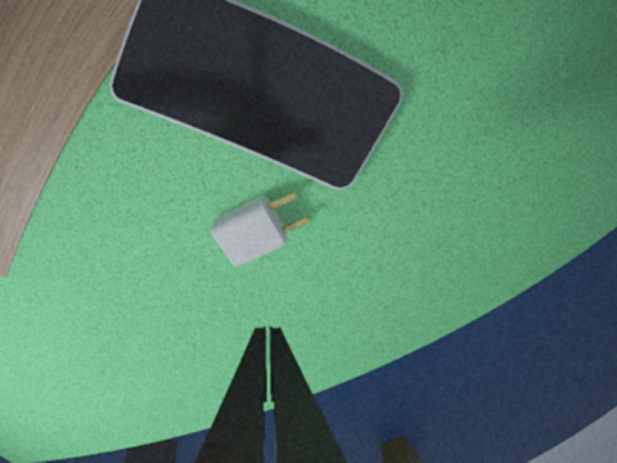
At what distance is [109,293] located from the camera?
0.836 ft

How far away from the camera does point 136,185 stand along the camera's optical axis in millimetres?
212

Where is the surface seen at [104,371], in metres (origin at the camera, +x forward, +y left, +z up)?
(0.305, 0.200, -0.141)

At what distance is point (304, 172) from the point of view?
0.693 ft

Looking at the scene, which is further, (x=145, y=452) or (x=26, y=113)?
(x=145, y=452)

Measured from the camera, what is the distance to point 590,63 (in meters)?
0.199

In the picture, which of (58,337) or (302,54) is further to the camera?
(58,337)

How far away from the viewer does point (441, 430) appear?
6.109 ft

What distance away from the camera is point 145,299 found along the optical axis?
26.1 centimetres

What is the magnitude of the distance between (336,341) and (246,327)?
0.263ft

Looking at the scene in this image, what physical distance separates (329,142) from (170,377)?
0.871 ft

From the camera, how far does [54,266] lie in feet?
0.772

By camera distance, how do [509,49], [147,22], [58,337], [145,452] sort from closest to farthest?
[147,22], [509,49], [58,337], [145,452]

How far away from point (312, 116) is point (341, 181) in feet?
0.144

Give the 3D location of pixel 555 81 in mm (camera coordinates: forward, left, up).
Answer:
(206, -180, 105)

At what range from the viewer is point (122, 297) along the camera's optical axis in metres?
0.258

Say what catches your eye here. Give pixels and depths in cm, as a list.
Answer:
- phone (256, 85): 18.1 cm
- plug (253, 229): 21.7 cm

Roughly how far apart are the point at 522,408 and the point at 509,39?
8.266ft
